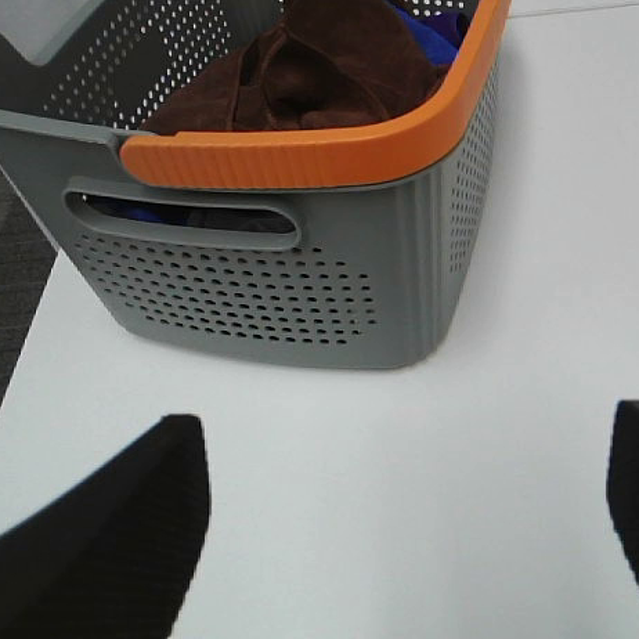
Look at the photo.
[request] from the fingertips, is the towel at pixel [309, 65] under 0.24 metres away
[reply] no
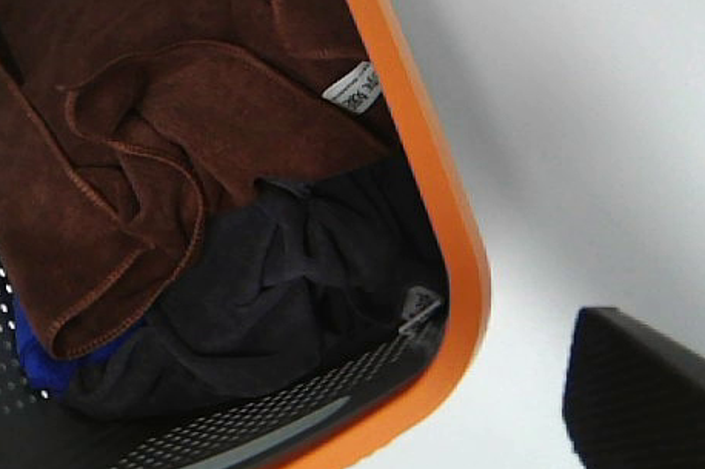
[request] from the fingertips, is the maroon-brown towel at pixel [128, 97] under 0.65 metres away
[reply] yes
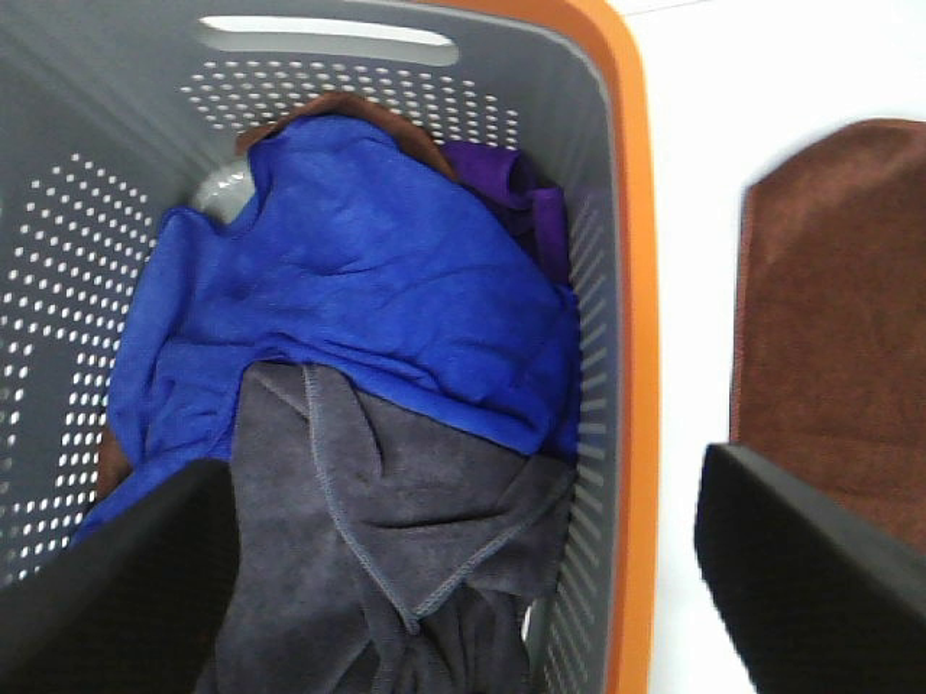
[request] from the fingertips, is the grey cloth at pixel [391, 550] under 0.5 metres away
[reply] yes
